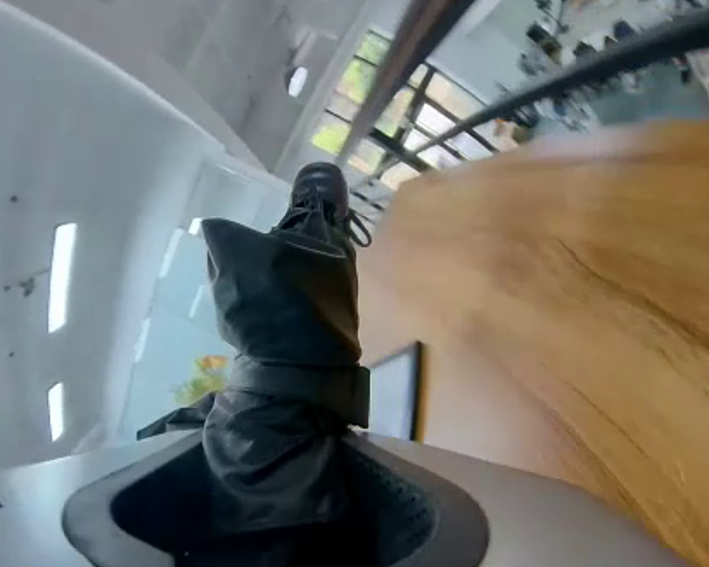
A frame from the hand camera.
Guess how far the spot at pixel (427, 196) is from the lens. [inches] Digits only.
24.7
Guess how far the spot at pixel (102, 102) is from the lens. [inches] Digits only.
66.2
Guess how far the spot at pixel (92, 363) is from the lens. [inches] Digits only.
105.1
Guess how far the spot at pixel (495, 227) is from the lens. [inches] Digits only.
14.5
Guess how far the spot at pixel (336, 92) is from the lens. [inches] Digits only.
216.2
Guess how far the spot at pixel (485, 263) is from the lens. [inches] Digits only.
14.0
